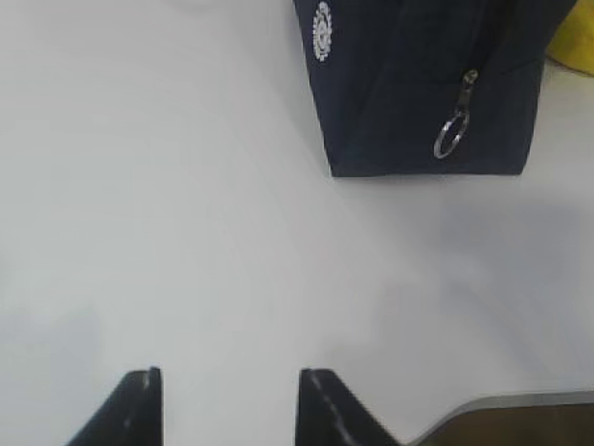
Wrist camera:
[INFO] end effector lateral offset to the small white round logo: Right 2.3 inches.
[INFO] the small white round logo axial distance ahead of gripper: 12.0 inches.
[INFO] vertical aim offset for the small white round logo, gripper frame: Up 2.5 inches.
